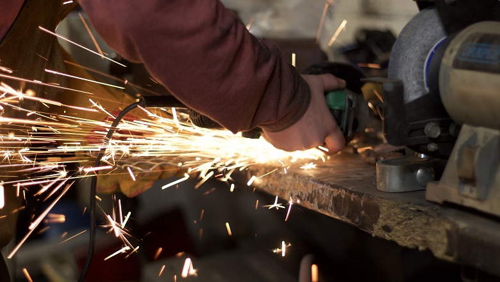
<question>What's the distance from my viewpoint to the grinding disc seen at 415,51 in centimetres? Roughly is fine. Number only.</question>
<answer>105</answer>
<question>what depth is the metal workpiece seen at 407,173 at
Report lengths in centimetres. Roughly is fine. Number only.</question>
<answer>106</answer>
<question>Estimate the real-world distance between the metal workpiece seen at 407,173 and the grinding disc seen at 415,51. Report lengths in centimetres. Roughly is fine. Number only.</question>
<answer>17</answer>
